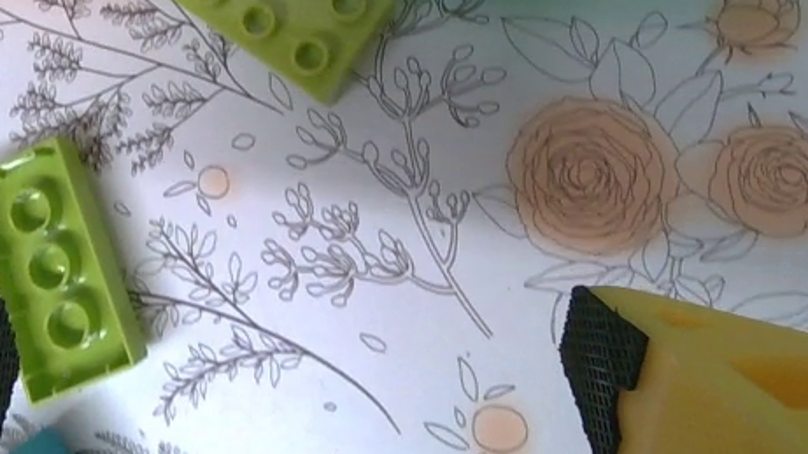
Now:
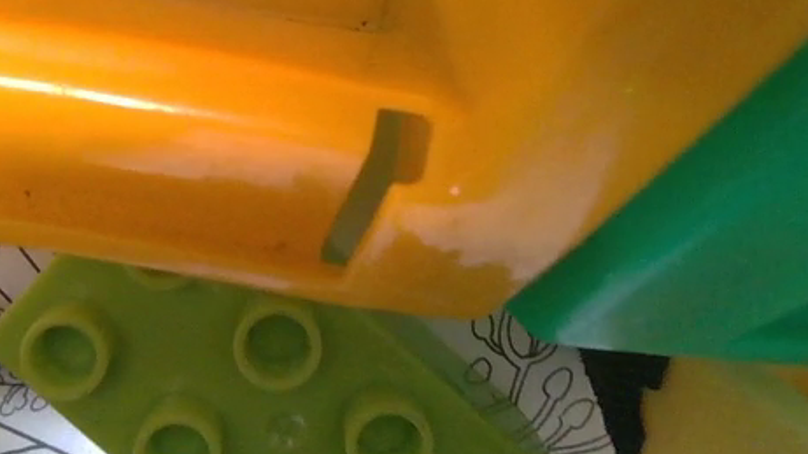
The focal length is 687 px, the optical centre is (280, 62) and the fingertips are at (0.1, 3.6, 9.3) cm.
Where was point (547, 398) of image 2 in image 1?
[407, 3]
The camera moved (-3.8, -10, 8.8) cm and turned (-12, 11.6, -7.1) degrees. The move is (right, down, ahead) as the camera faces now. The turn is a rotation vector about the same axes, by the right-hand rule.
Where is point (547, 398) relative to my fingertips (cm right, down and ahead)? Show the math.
In image 1: (407, 3)
Lens distortion: small
Without the rotation = (407, 3) rotated by (12, -11.6, 7.1) degrees = (284, -136)
Parallax in y = -136 - 398 = -534 px
Pixels from centre = -136 - 62 = -198 px
Depth = (focal length * move down - pixels from centre * move ahead) / parallax = (687 * (-10) - (-198) * 8.8) / (-534) = (-6870 - (-1742.4)) / (-534) = -5127.6 / (-534) = 9.6 cm
Right of the camera = (x - centre x) * depth / focal length = (547 - 280) * 9.6 / 687 = 3.7 cm
Down from the camera = (y - centre y) * depth / focal length = (398 - 62) * 9.6 / 687 = 4.7 cm
From the fingertips = (right, down, depth) - fingertips = (3.7, 4.7, 9.6) - (0.1, 3.6, 9.3) = (3.6, 1.1, 0.3) cm
Would closing now pinch that exact spot? maybe
